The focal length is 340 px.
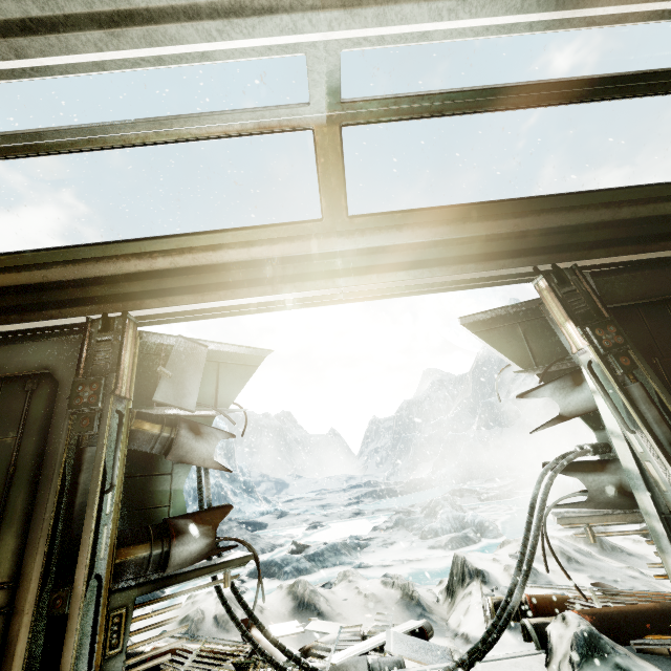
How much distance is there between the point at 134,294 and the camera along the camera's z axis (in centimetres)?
260

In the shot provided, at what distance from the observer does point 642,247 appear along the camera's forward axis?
2750 millimetres

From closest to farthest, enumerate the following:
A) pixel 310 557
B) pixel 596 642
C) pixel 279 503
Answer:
pixel 596 642, pixel 310 557, pixel 279 503

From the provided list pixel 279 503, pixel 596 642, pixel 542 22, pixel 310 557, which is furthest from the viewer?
pixel 279 503

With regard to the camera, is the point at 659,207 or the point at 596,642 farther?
the point at 659,207

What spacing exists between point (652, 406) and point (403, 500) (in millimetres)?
32618

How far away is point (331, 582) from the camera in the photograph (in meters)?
7.19

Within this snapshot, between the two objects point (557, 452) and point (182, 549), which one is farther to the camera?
point (557, 452)

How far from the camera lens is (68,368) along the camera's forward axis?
2.54 metres

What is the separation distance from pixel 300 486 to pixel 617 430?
3159 inches

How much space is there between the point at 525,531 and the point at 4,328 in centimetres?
443

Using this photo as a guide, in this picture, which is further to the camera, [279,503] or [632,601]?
[279,503]

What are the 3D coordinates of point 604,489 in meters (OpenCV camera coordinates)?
(2.07, 1.18, 2.59)

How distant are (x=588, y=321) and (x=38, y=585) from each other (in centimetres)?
385

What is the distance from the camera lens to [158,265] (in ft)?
8.31

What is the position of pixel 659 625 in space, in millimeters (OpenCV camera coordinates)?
(2316, 2069, 2395)

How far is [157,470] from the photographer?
8.87 ft

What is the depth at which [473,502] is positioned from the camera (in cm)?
2052

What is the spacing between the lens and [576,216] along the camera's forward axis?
262 centimetres

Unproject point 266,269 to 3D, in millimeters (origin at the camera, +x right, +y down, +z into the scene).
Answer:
(-533, -508, 2602)

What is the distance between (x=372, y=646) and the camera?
276cm

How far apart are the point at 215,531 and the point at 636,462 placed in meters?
3.11

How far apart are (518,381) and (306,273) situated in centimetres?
6152
